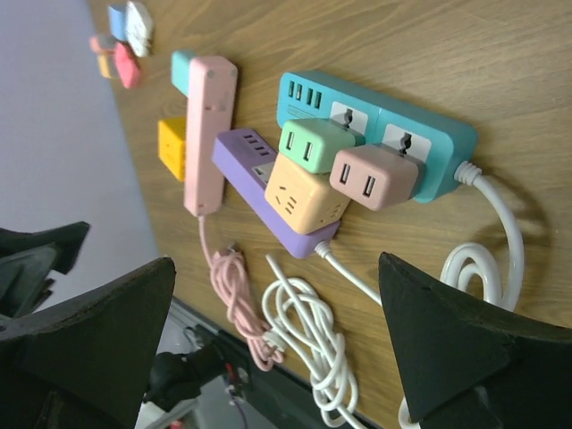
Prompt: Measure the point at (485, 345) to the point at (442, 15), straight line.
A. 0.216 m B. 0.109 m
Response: A

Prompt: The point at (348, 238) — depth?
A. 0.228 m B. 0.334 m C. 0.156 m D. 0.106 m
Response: B

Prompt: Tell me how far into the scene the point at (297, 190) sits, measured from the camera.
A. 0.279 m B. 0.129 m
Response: A

